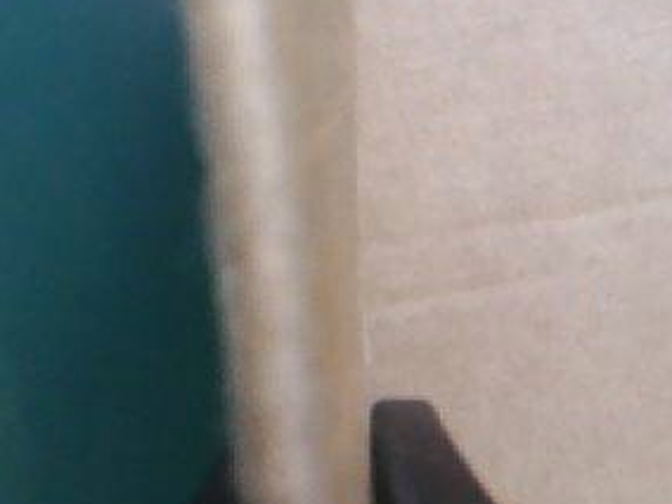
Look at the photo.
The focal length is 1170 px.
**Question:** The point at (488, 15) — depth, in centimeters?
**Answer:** 16.4

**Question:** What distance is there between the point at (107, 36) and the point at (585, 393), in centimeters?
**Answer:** 8.6

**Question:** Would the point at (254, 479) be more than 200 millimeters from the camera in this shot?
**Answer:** no

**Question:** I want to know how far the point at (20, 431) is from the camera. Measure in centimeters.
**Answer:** 17.0

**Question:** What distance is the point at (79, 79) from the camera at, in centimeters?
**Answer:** 16.2

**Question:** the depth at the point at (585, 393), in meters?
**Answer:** 0.175

